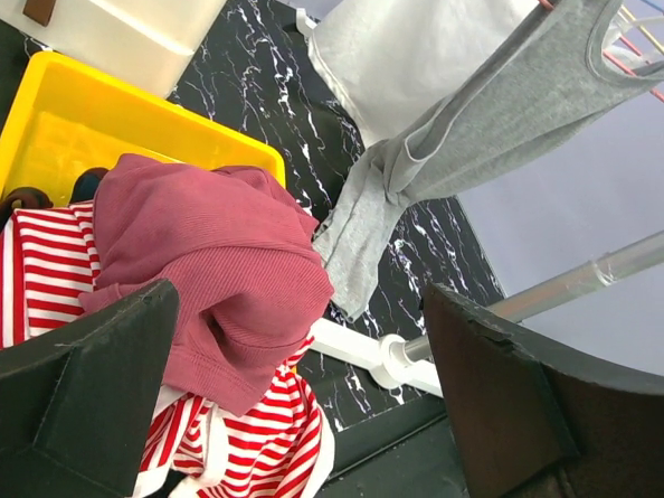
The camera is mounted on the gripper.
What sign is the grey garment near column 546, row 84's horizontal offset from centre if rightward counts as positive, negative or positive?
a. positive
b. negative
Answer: a
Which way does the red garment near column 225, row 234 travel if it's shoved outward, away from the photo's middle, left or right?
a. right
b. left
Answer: b
